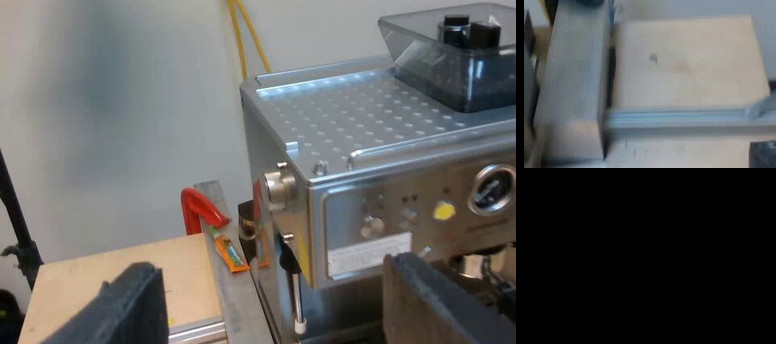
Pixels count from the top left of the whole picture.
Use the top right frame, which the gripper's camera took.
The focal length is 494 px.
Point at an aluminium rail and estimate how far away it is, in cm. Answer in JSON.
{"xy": [696, 117], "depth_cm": 63.0}
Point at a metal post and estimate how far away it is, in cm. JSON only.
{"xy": [575, 80], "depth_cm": 63.0}
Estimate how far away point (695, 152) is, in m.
0.621
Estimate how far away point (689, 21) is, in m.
0.819
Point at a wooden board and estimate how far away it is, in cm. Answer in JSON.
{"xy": [688, 65], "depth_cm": 74.0}
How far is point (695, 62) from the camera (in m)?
0.744
